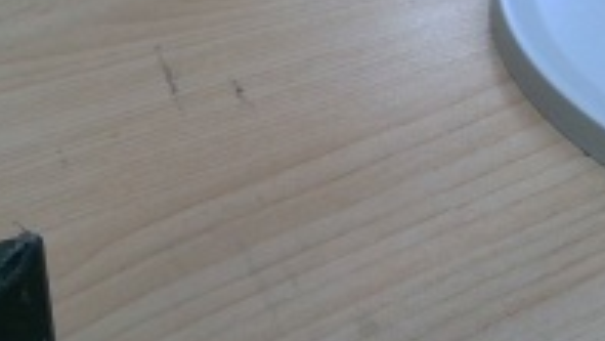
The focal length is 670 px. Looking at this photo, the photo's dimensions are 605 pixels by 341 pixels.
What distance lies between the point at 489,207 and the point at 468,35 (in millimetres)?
80

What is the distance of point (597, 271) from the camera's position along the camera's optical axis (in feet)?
0.592

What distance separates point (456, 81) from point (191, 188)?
0.098 metres

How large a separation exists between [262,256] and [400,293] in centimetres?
4.0

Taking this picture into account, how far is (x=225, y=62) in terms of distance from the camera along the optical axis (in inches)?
9.75

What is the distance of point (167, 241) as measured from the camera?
0.195 meters

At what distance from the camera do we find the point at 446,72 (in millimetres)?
238

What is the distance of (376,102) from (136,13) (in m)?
0.109

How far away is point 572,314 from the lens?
17.2 cm

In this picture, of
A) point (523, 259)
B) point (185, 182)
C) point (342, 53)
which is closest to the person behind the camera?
point (523, 259)

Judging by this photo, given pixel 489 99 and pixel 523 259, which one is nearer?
pixel 523 259

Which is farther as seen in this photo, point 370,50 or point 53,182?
point 370,50

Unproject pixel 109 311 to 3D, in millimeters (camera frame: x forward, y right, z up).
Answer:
(180, -53, -39)

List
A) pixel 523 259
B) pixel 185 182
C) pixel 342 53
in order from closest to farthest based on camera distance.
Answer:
pixel 523 259
pixel 185 182
pixel 342 53

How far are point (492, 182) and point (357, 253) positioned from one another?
1.91 inches

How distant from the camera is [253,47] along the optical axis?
0.253 meters

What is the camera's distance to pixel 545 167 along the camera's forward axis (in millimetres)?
206

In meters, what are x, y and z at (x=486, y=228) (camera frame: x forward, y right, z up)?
(0.192, 0.053, -0.017)

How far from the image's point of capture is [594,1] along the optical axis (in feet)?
0.793

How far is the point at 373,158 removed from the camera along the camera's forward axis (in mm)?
213

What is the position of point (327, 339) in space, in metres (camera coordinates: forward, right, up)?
(0.171, 0.006, -0.044)

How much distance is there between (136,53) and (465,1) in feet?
0.418
